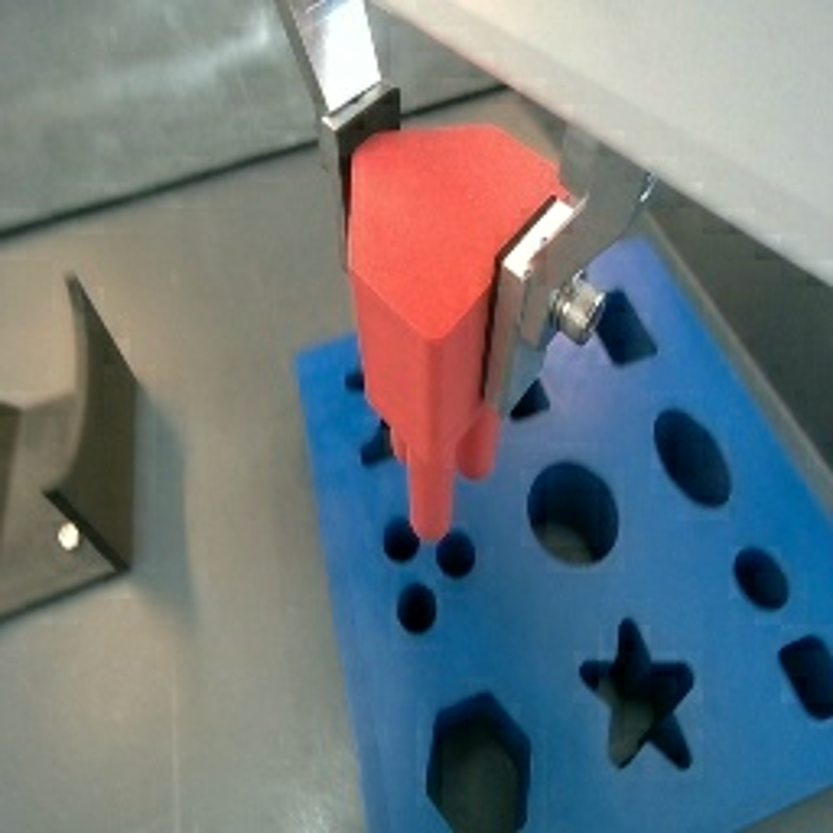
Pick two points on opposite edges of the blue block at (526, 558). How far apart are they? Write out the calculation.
Physical span ≈ 22.9 cm
Edges: (333, 589), (822, 511)
Span in the image = √((822 − 333)² + (589 − 511)²) = 495 px
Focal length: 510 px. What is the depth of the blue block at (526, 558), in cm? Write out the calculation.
Depth = focal length × physical span ÷ span in the image = 510 × 22.9 ÷ 495 = 23.6 cm
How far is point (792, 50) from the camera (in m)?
0.056
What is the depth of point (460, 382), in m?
0.121
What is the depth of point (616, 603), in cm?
22.2
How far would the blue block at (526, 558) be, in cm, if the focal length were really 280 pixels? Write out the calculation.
Depth = focal length × physical span ÷ span in the image = 280 × 22.9 ÷ 495 = 13.0 cm
